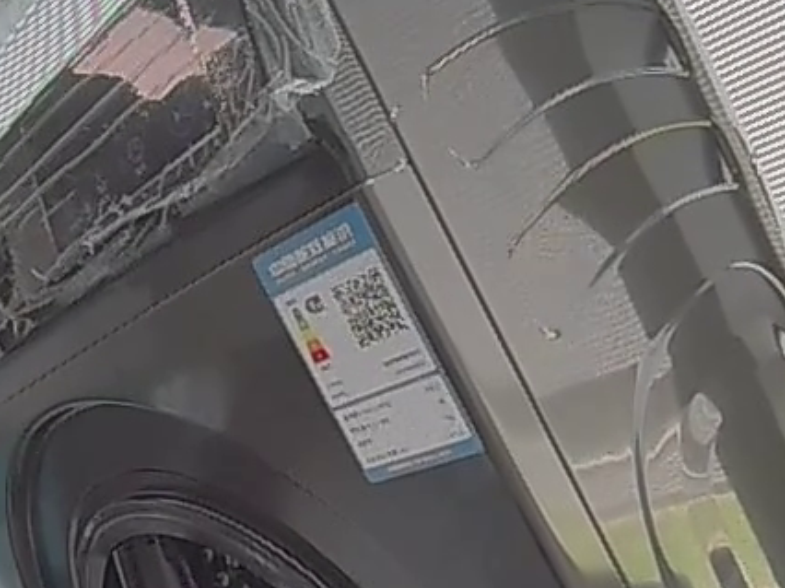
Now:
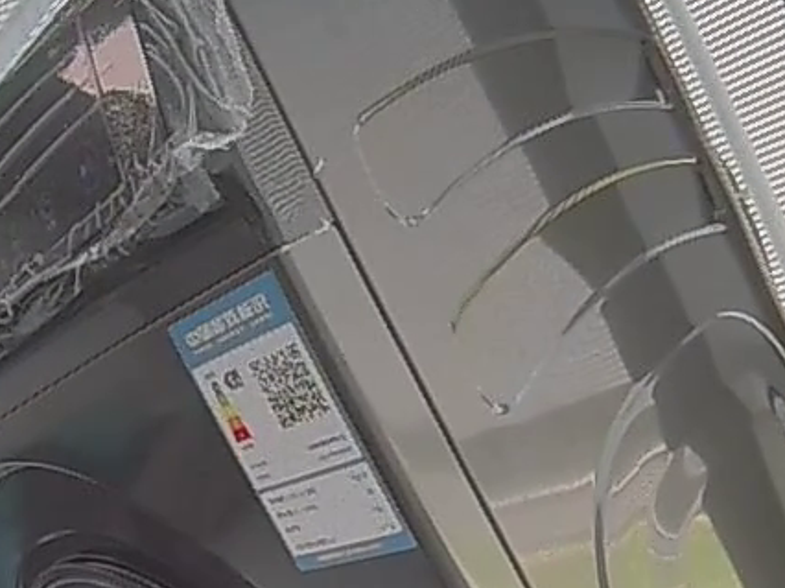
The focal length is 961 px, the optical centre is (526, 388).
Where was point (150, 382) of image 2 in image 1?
[227, 315]
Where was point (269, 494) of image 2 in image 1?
[343, 411]
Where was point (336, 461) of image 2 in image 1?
[410, 376]
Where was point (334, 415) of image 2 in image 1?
[411, 333]
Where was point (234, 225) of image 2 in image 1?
[318, 166]
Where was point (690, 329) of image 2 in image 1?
[703, 281]
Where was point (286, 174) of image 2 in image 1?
[368, 117]
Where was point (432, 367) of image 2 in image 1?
[493, 295]
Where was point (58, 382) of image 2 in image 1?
[132, 321]
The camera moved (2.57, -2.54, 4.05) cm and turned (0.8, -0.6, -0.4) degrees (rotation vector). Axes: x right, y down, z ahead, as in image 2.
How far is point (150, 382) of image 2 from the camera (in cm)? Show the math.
In image 1: (227, 315)
Lens distortion: too large to triangulate
Estimated depth ≈ 37.8 cm
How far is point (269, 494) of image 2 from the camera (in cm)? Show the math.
In image 1: (343, 411)
Lens distortion: small
Corrected for the turn = (343, 411) rotated by (-0.8, 0.6, 0.4) degrees = (353, 423)
Parallax in x = 353 − 269 = 84 px
Pixels from centre = 353 − 526 = -173 px
Depth = (focal length × move right − pixels from centre × move ahead) ÷ parallax = (961 × 2.57 − (-173) × 4.05) ÷ 84 = (2469.77 − (-700.65)) ÷ 84 = 3170.42 ÷ 84 = 37.7 cm
